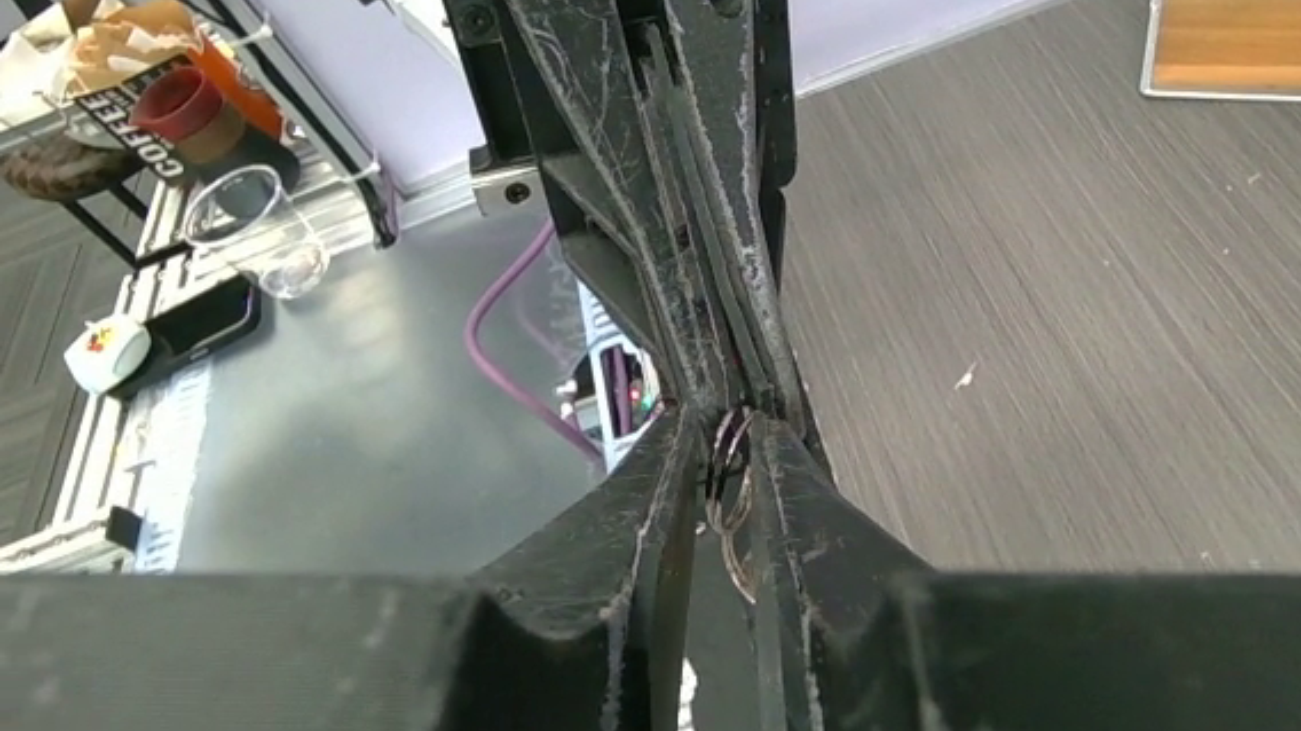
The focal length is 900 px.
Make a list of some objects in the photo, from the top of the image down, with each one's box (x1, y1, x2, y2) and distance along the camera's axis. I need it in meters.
- clear plastic cup: [183, 165, 330, 300]; 0.825 m
- black smartphone: [110, 277, 261, 401]; 0.780 m
- white round object: [64, 314, 151, 394]; 0.749 m

